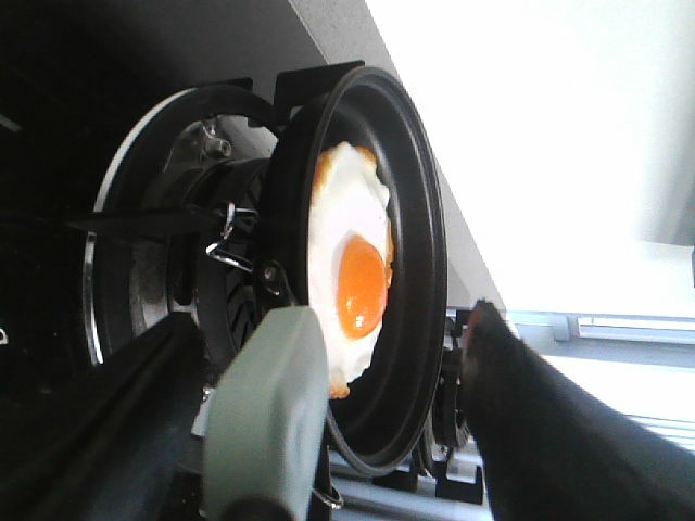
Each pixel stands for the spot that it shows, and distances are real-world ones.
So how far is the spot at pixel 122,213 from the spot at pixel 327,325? About 0.09 m apart.
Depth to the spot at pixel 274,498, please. Close to 0.08 m.
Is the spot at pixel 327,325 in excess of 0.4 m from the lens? no
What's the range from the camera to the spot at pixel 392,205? 0.29 m, roughly.
